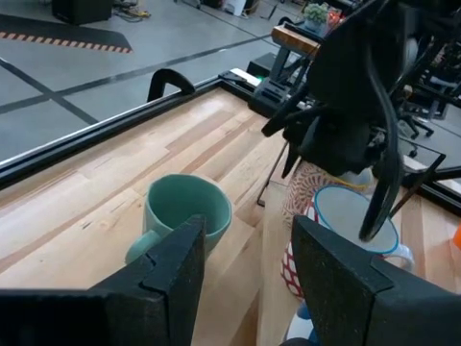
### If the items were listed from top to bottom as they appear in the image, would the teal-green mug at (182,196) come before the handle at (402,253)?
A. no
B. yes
B

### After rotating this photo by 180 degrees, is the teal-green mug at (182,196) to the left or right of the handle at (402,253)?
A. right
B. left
A

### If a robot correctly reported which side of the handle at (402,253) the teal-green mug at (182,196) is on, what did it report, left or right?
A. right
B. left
B

